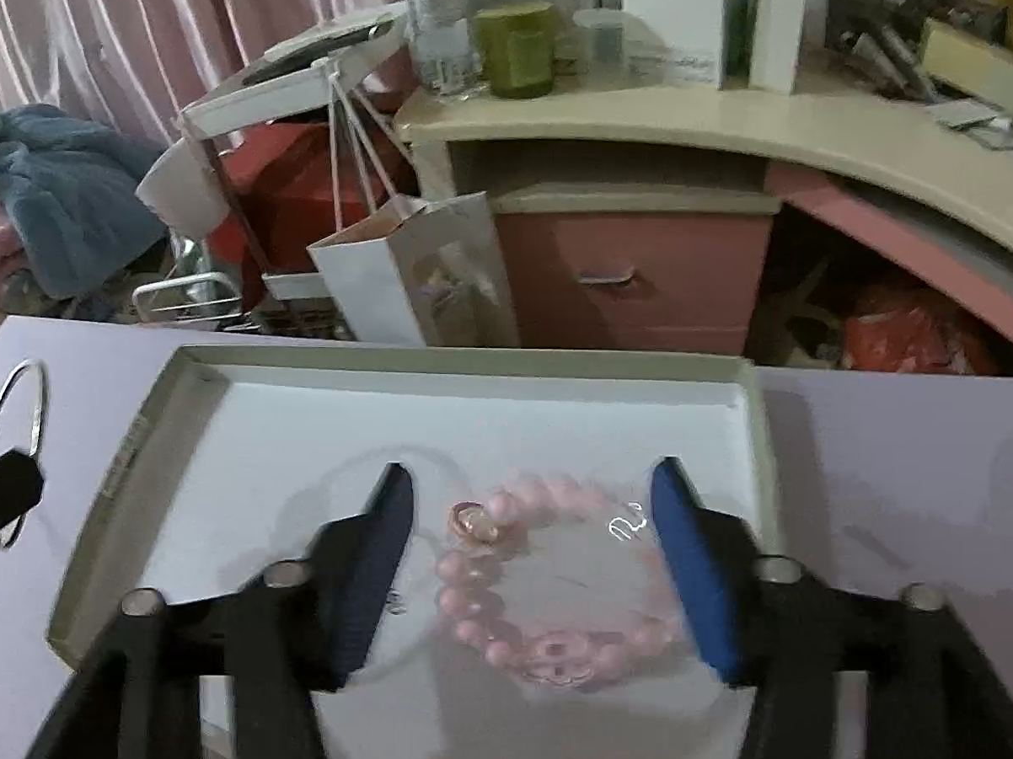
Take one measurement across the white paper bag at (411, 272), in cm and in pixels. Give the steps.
Physical size: about 20.2 cm
Edge pixels: (322, 275), (505, 270)
Apparent size = sqrt((505 - 322)^2 + (275 - 270)^2) = 183 px
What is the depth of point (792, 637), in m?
0.060
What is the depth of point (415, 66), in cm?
49.9
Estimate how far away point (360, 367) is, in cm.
23.7
